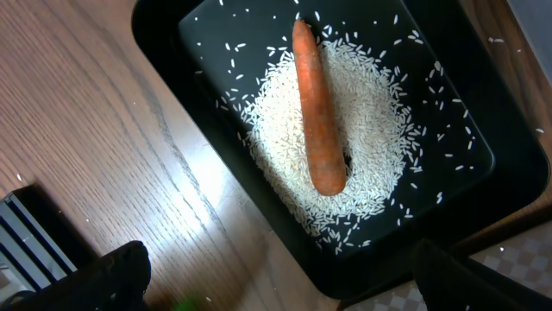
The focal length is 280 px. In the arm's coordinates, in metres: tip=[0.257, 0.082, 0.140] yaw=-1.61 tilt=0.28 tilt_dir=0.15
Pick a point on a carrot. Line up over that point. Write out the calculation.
Carrot: at (324, 152)
Going straight down, the gripper lands at: (286, 164)
Error right in the picture ≈ 0.029 m
Error up in the picture ≈ 0.015 m
Picture right, in the arm's axes = (cos(yaw), sin(yaw)) = (cos(-1.61), sin(-1.61)) = (-0.039, -0.999)
Picture up, in the arm's axes = (-sin(yaw), cos(yaw)) = (0.999, -0.039)
Move = error right × picture right + error up × picture up = 0.029 × (-0.039, -0.999) + 0.015 × (0.999, -0.039) = (0.014, -0.030) m
New position = tip + move = (0.257, 0.082) + (0.014, -0.030) = (0.271, 0.052) m
Distance to move = √(0.014² + (-0.030)²) = 0.033 m
Lined up before the move (within 0.02 m)? 0.033 ≥ 0.02, so no
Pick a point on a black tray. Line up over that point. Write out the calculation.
Black tray: at (509, 160)
Going straight down, the gripper lands at: (286, 164)
Error right in the picture ≈ 0.174 m
Error up in the picture ≈ 0.011 m
Picture right, in the arm's axes = (cos(yaw), sin(yaw)) = (cos(-1.61), sin(-1.61)) = (-0.039, -0.999)
Picture up, in the arm's axes = (-sin(yaw), cos(yaw)) = (0.999, -0.039)
Move = error right × picture right + error up × picture up = 0.174 × (-0.039, -0.999) + 0.011 × (0.999, -0.039) = (0.004, -0.174) m
New position = tip + move = (0.257, 0.082) + (0.004, -0.174) = (0.261, -0.092) m
Distance to move = √(0.004² + (-0.174)²) = 0.174 m
Lined up before the move (within 0.02 m)? 0.174 ≥ 0.02, so no
